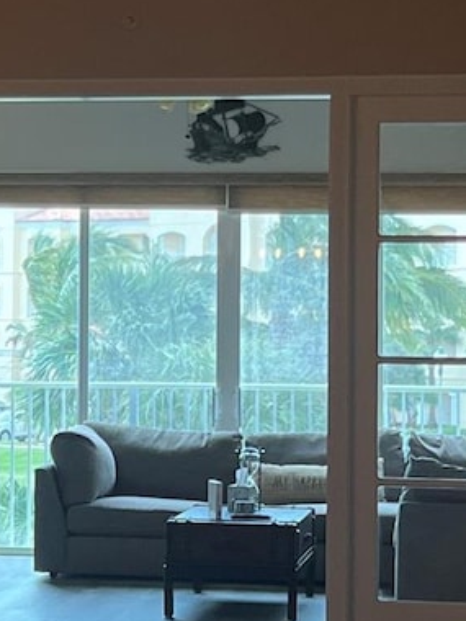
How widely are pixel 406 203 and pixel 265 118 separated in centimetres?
311

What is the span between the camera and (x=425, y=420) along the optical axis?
267 inches

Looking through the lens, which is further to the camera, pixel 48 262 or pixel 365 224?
pixel 48 262

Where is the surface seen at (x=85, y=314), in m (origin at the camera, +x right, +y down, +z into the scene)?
(-0.88, 0.03, 10.00)

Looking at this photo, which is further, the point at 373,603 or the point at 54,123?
the point at 54,123

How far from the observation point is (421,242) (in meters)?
6.79

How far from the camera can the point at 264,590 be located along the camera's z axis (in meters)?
8.63

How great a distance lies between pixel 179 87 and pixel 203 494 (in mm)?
3101

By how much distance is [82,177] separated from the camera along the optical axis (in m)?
9.86

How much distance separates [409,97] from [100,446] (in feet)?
10.6

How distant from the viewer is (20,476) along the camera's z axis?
1018cm

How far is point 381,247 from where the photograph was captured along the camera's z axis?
6.81 meters

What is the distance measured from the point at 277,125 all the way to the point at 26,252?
5.55 feet

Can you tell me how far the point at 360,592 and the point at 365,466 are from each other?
0.50m

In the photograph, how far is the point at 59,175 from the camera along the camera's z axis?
32.4 ft

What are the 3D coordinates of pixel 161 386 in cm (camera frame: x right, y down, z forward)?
(-43, 45, 1000)

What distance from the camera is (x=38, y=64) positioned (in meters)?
6.81

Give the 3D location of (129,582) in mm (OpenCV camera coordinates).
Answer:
(-539, 1418, 8827)

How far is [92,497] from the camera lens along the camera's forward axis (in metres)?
8.95

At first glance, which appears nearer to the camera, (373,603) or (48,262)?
(373,603)

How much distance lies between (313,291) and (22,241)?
1.78 m
